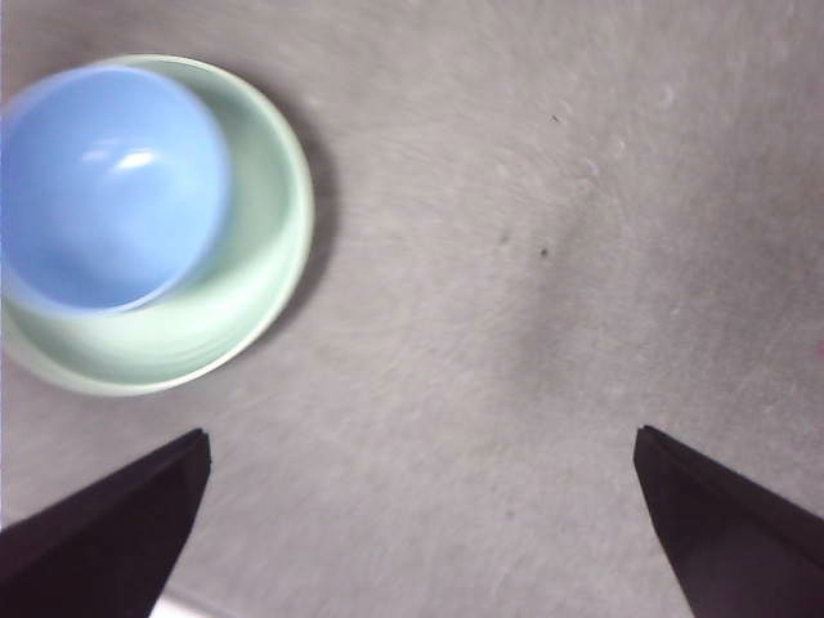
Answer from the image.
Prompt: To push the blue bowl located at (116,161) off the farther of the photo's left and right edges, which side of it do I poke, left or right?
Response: Left.

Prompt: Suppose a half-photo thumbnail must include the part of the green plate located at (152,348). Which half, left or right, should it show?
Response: Left.

